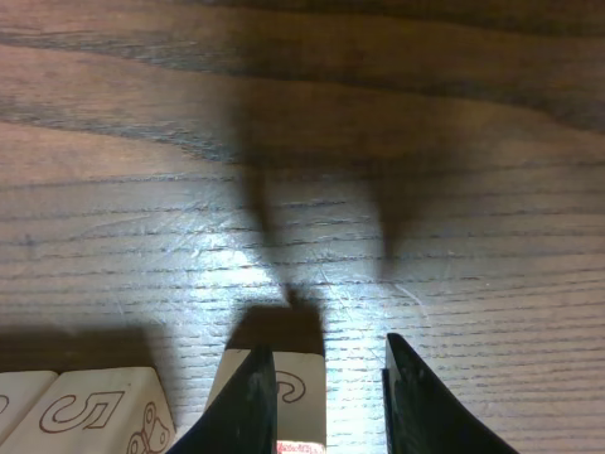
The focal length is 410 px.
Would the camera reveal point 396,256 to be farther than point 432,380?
Yes

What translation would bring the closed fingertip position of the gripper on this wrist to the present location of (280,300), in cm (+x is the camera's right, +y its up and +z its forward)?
(-1.0, 1.4, 1.8)

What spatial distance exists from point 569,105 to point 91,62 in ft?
0.357

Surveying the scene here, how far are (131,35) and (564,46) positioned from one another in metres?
0.094

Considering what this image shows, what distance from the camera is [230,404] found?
6.7 centimetres

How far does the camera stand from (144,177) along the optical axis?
0.102 metres

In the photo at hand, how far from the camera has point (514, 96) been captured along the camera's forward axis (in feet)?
0.297

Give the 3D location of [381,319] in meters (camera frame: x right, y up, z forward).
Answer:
(0.022, -0.026, 0.114)

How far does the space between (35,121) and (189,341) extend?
0.069m

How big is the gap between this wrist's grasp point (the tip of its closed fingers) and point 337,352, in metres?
0.025

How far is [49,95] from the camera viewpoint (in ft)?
0.314

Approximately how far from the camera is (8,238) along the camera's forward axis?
0.110m

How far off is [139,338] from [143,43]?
0.079 m

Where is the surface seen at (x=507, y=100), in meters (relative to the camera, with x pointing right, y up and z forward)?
(0.047, 0.029, 0.091)

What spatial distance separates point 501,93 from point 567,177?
1.08 inches

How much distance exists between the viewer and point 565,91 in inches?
3.52

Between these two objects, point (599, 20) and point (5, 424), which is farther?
point (5, 424)

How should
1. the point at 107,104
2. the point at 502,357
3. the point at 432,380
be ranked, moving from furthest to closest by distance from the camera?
1. the point at 502,357
2. the point at 107,104
3. the point at 432,380

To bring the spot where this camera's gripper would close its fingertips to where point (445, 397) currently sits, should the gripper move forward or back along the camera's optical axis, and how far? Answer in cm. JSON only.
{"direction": "back", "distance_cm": 3.0}

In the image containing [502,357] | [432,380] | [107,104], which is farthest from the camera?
[502,357]

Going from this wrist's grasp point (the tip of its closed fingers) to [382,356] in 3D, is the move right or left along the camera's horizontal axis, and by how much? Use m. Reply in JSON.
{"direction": "right", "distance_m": 0.020}

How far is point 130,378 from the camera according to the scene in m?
0.120

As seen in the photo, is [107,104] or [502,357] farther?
[502,357]

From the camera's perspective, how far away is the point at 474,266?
0.350 ft

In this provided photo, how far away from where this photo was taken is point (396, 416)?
0.080 meters

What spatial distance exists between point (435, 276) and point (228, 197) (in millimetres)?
58

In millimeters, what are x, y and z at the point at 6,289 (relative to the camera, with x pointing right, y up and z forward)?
(-82, -17, 116)
